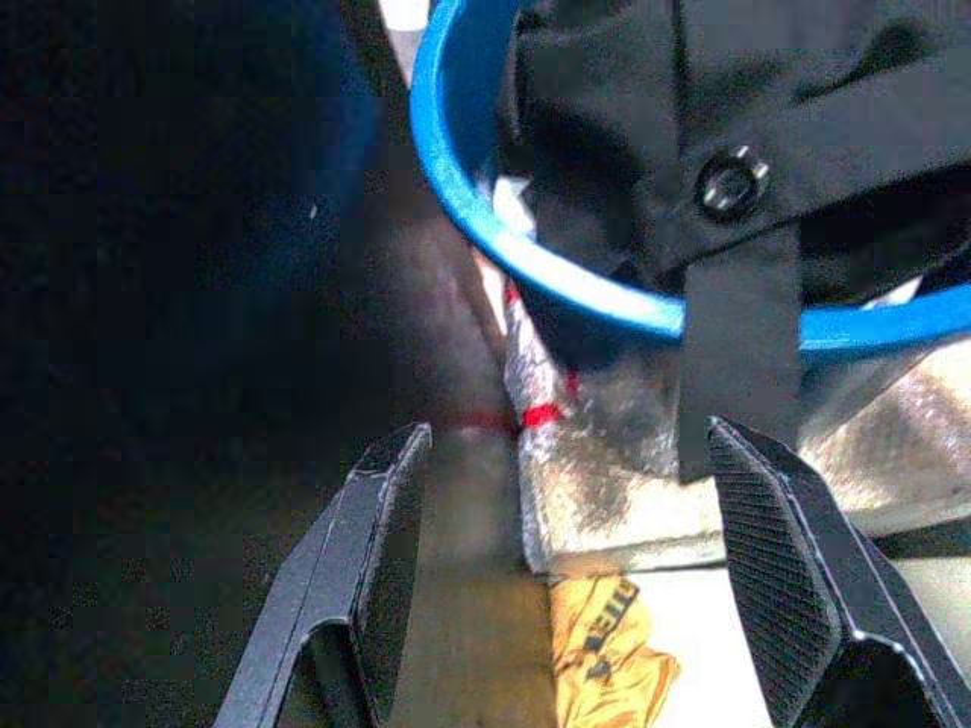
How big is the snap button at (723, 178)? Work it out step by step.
Actual size ≈ 2.1 cm
Edge pixels: (707, 161), (754, 209)
Apparent size = √((754 - 707)² + (209 - 161)²) = 67 px
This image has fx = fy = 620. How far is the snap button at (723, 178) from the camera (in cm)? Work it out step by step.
Distance from the camera = focal length · actual size / apparent size = 620 · 2.1 / 67 = 19.4 cm
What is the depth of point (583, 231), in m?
0.26
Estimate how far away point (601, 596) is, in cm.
61.9
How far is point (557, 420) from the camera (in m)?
0.49
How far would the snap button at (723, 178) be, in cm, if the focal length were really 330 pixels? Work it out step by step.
Distance from the camera = focal length · actual size / apparent size = 330 · 2.1 / 67 = 10.3 cm
